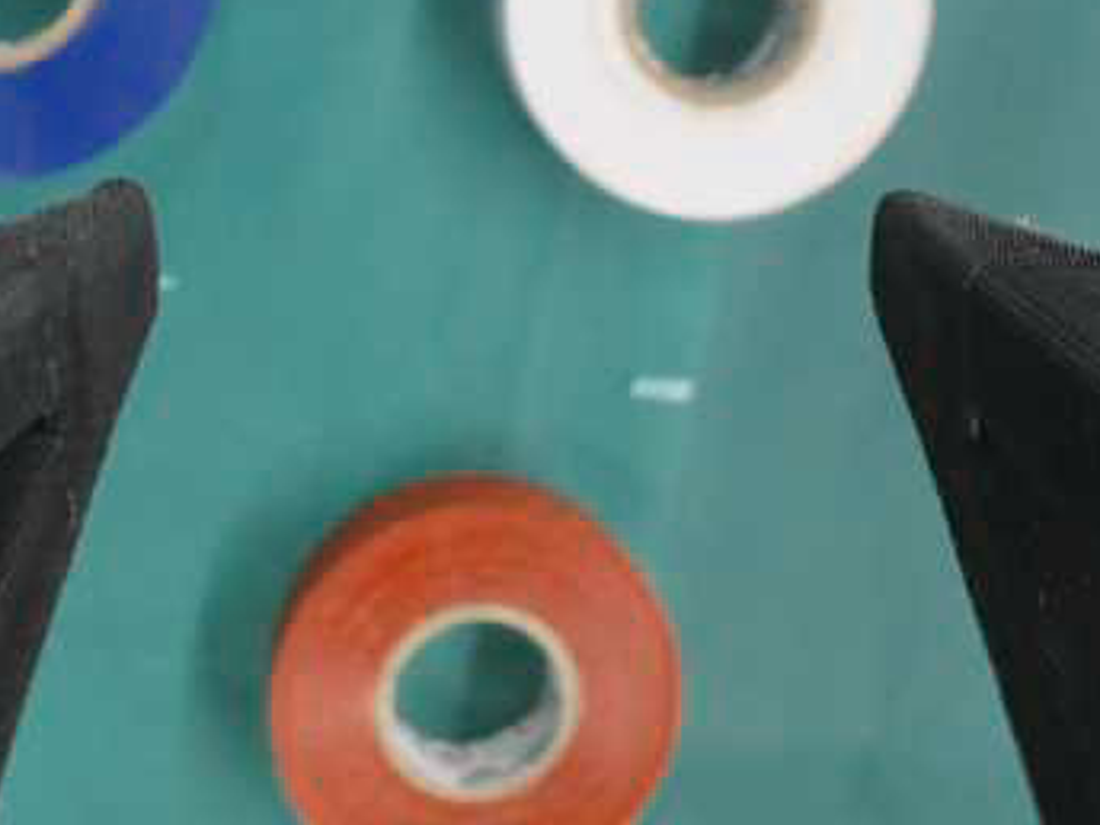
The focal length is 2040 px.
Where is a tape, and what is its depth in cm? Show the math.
Location: (439, 554)
Edges: (277, 656), (676, 664)
Size in the image = √((676 − 277)² + (664 − 656)²) = 399 px
True size ≈ 7.5 cm
Depth = focal length × true size / size in the image = 2040 × 7.5 / 399 = 38.3 cm
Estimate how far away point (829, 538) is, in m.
0.408
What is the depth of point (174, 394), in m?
0.379
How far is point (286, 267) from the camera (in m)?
0.379
